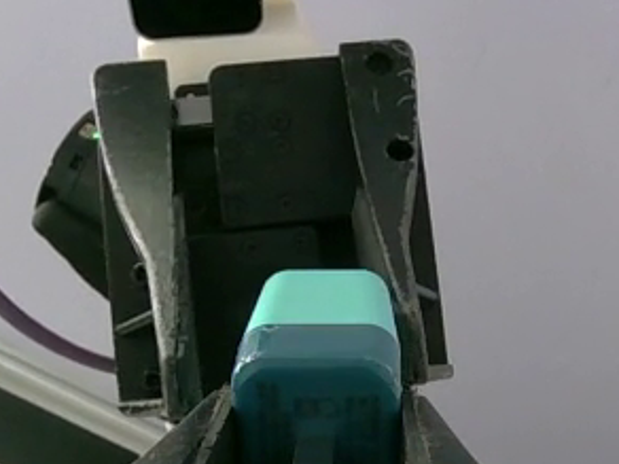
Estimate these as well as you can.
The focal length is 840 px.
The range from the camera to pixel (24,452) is 995 millimeters.
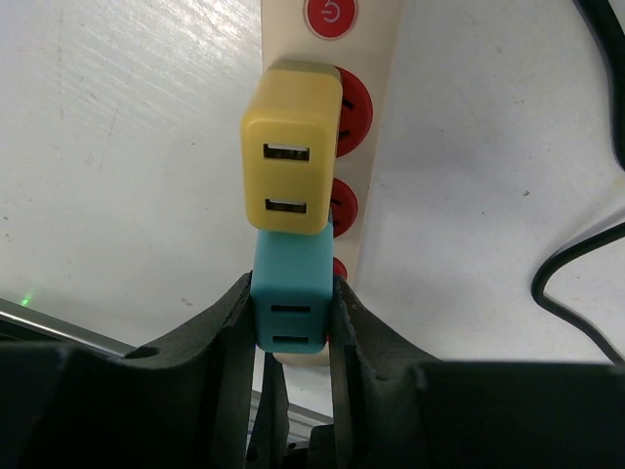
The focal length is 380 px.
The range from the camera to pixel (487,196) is 201 millimeters.
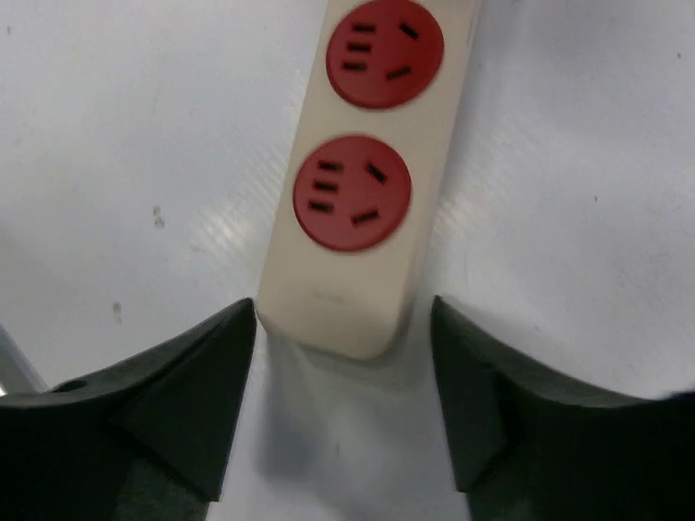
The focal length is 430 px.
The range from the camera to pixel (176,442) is 88 millimeters.
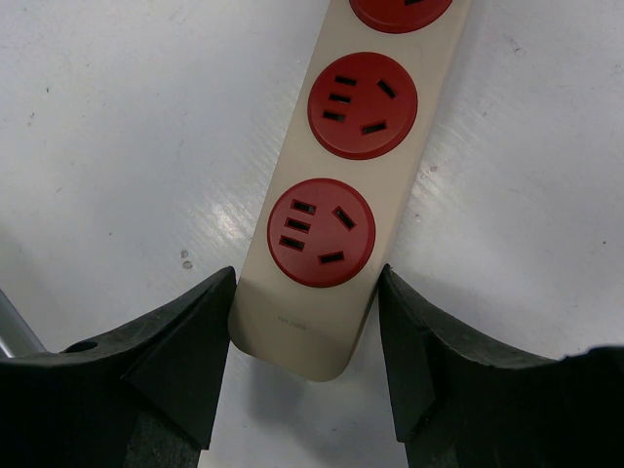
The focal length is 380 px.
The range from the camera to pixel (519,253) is 141 millimeters.
